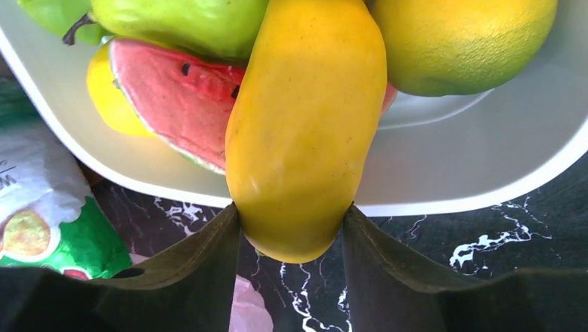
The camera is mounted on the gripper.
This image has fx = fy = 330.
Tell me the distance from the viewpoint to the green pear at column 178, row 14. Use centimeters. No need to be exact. Roughly 14 cm
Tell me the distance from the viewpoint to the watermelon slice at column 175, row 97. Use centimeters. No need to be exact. Roughly 15 cm
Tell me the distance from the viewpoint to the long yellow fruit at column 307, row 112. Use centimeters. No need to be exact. Roughly 12 cm
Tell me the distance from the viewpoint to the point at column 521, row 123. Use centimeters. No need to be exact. Roughly 15 cm
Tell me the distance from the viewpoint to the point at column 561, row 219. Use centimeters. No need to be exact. Roughly 23 cm
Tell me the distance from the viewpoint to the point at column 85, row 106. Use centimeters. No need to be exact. Roughly 20 cm
